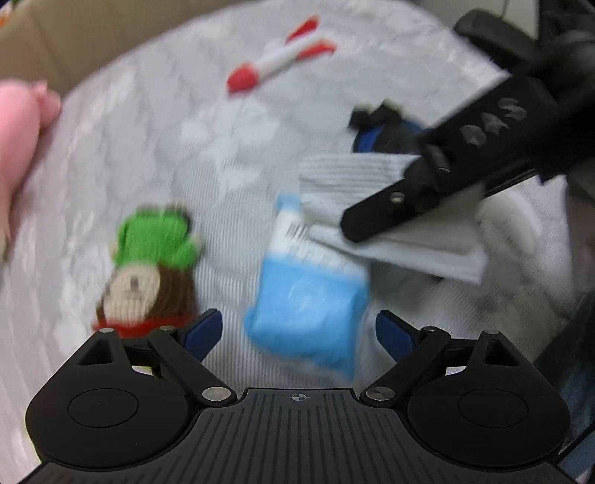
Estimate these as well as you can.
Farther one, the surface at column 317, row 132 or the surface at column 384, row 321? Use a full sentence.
As for the surface at column 317, row 132 and the surface at column 384, row 321, the farther away is the surface at column 317, row 132.
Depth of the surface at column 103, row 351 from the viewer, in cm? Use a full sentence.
In camera coordinates, the surface at column 103, row 351 has a depth of 7.6 cm.
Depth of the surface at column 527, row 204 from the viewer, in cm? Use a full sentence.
Seen from the camera, the surface at column 527, row 204 lies at a depth of 21.8 cm.
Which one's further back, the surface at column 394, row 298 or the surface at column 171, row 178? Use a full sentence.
Of the surface at column 394, row 298 and the surface at column 171, row 178, the more remote from the camera is the surface at column 171, row 178.
